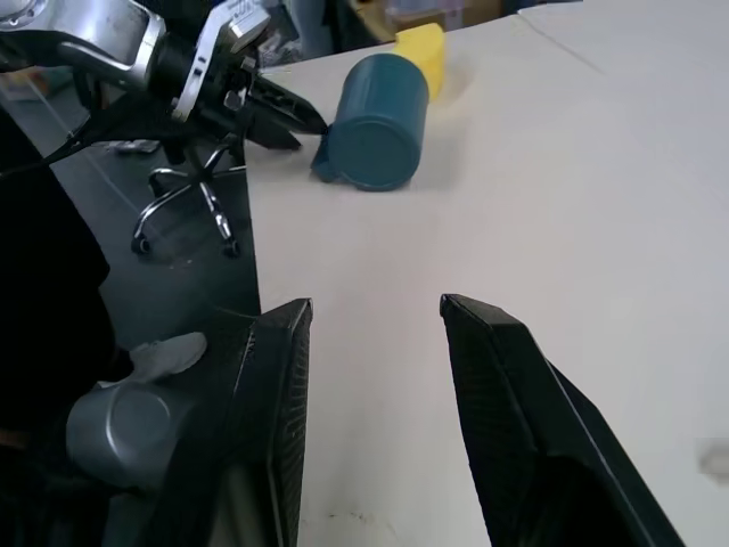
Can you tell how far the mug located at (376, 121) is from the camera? It's 0.328 metres away.
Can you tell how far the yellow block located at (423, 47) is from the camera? It's 0.449 metres away.
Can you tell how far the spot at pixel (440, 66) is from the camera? It's 0.462 metres away.
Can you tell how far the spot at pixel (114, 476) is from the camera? It's 0.369 metres away.
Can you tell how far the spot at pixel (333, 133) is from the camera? It's 0.339 metres away.
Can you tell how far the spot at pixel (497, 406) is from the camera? It's 0.066 metres away.
